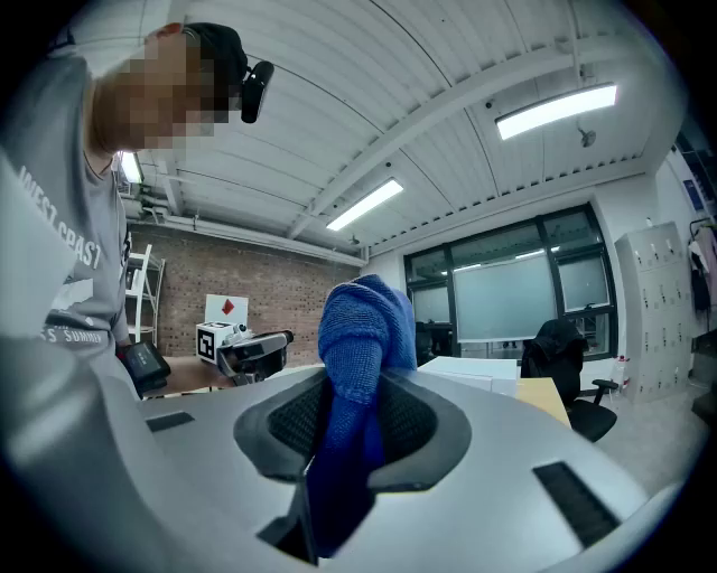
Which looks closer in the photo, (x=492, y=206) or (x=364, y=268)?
(x=492, y=206)

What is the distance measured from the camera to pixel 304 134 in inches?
50.13

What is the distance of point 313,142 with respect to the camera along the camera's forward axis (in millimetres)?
1371

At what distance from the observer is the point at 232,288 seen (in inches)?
96.15

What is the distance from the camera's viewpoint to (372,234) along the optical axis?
3.449 meters

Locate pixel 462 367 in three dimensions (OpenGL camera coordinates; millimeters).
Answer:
(531, -406, -717)

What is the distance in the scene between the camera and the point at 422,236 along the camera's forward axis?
3.057m

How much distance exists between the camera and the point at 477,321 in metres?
2.547

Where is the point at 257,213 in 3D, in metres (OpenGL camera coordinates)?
(-1.621, 1.208, -2.449)

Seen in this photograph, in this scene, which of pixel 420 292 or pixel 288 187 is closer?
pixel 288 187

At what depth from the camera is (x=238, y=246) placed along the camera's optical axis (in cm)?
256.6

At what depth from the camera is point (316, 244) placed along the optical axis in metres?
3.778

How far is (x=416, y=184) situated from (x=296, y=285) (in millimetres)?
2678

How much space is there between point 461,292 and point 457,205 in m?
1.540

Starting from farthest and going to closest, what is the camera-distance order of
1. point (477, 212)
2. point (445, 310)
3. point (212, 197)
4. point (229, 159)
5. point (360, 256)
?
point (360, 256)
point (445, 310)
point (477, 212)
point (212, 197)
point (229, 159)

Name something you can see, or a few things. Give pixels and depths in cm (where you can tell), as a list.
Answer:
- cloth (361,337)
- microwave (476,373): 61.3 cm

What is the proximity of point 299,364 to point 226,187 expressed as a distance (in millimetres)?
3155

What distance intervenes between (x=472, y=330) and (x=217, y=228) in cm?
448.0
